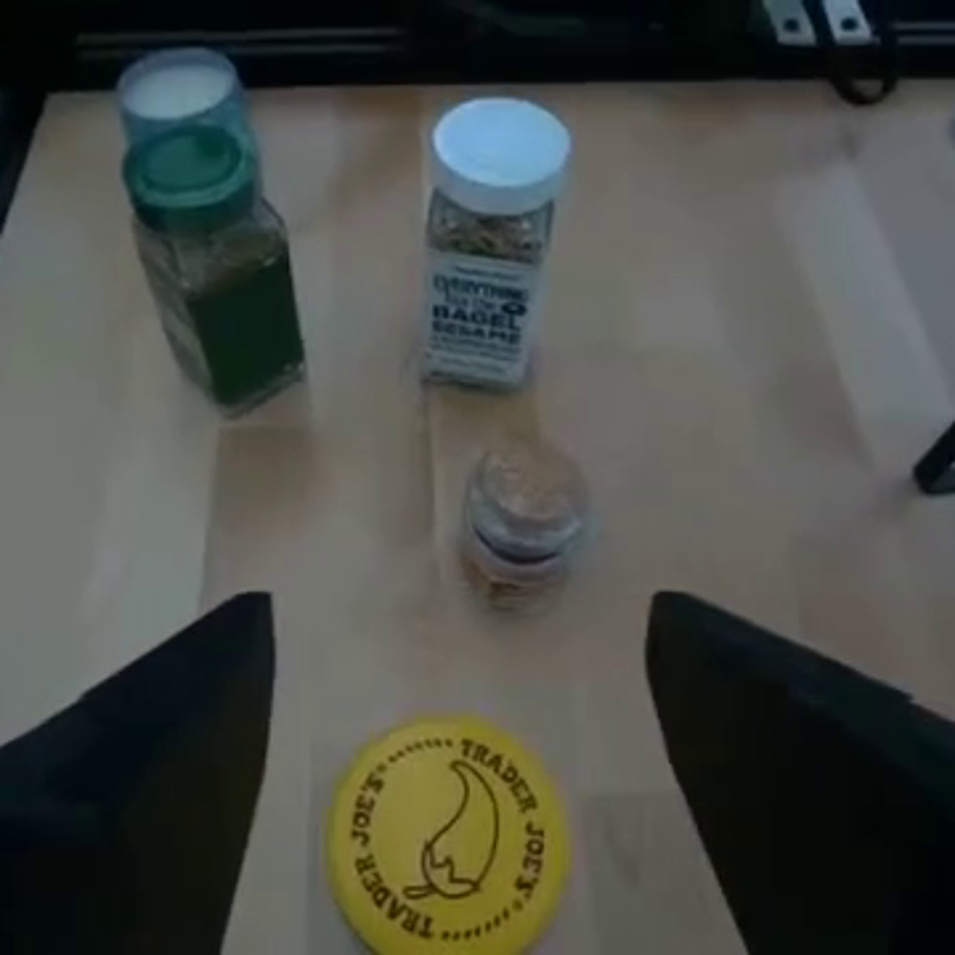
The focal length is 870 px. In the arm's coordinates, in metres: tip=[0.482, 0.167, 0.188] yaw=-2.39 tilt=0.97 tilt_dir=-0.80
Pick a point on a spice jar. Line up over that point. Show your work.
Spice jar: pixel (205, 221)
Where the gripper would land: (448, 788)
Offset right in the picture ≈ -0.070 m
Offset up in the picture ≈ 0.177 m
Picture right, in the arm's axes = (cos(yaw), sin(yaw)) = (cos(-2.39), sin(-2.39)) = (-0.731, -0.683)
Picture up, in the arm's axes = (-sin(yaw), cos(yaw)) = (0.683, -0.731)
Move = offset right × picture right + offset up × picture up = -0.070 × (-0.731, -0.683) + 0.177 × (0.683, -0.731) = (0.172, -0.082) m
New position = tip + move = (0.482, 0.167) + (0.172, -0.082) = (0.654, 0.085) m
Length of the move = √(0.172² + (-0.082)²) = 0.191 m
Already lined up (within 0.02 m)? 0.191 ≥ 0.02, so no
